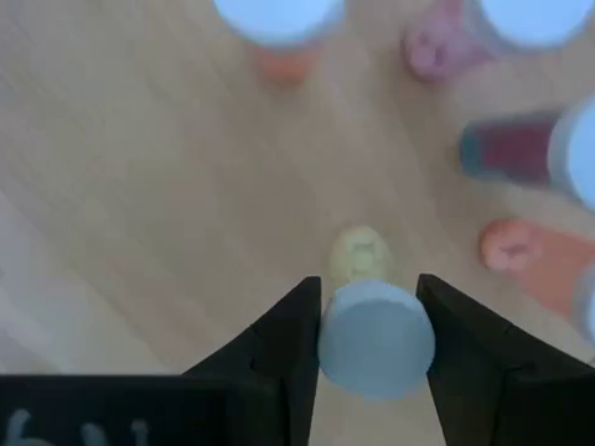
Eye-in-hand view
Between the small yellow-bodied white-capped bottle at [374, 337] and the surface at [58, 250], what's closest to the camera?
The small yellow-bodied white-capped bottle at [374, 337].
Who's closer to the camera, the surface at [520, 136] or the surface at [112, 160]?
The surface at [520, 136].
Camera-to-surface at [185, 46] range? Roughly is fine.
14 cm.
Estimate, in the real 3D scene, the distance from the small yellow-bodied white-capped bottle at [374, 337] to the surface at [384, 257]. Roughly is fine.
7 cm.
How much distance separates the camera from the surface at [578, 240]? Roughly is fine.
11 cm.
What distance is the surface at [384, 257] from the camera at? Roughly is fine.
15 cm.
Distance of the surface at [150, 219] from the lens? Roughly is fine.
15 cm.
